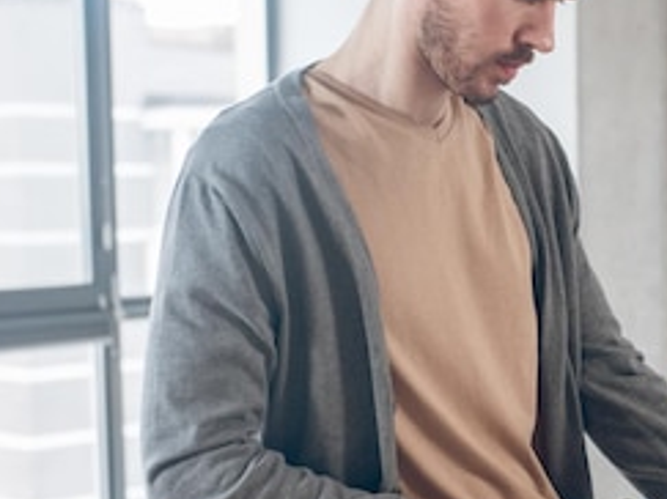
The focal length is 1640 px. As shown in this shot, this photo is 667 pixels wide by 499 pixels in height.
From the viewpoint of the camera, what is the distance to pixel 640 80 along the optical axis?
3765mm

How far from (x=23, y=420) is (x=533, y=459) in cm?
271

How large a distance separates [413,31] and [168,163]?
10.0 feet

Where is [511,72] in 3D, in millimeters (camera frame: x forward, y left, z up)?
(1656, -179, 178)

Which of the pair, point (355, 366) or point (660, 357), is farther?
point (660, 357)

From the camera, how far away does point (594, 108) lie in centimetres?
385

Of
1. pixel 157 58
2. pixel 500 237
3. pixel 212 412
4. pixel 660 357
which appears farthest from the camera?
pixel 157 58

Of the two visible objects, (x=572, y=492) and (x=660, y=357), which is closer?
(x=572, y=492)

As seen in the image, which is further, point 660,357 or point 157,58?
point 157,58

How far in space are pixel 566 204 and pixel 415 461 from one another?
0.38m

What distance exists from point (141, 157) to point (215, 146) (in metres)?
3.00

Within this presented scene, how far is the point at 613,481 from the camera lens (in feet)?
12.9

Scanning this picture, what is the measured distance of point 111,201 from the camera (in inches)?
173

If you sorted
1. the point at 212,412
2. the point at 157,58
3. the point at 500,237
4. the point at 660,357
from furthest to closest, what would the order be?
the point at 157,58 → the point at 660,357 → the point at 500,237 → the point at 212,412

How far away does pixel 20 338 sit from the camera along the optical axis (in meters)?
4.16

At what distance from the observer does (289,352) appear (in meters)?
1.61

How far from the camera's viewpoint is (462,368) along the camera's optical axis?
1675 millimetres

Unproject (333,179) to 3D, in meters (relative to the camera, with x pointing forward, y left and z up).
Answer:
(1.61, 0.00, 0.07)

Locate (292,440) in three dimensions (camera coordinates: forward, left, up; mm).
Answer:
(1613, 40, -187)

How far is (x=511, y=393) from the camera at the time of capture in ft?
5.64

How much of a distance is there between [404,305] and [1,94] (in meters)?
2.70

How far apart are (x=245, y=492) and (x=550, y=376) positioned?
449 mm

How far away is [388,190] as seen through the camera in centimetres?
168
